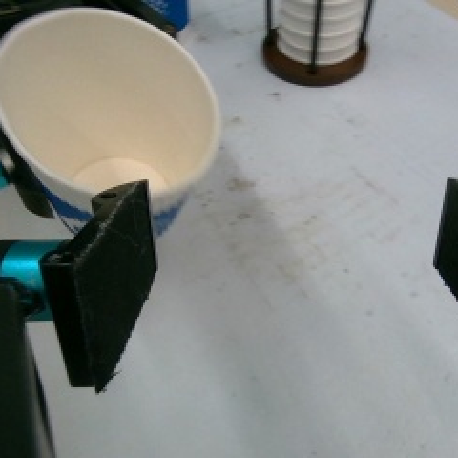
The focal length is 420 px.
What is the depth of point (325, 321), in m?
0.253
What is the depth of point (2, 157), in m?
0.167
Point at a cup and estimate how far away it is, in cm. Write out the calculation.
Pixel: (102, 94)
Edge pixels: (30, 167), (194, 61)
Apparent size = √((194 - 30)² + (167 - 61)²) = 195 px
Physical size ≈ 7.0 cm
Distance = focal length × physical size / apparent size = 420 × 7.0 / 195 = 15.1 cm
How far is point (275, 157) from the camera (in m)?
0.337
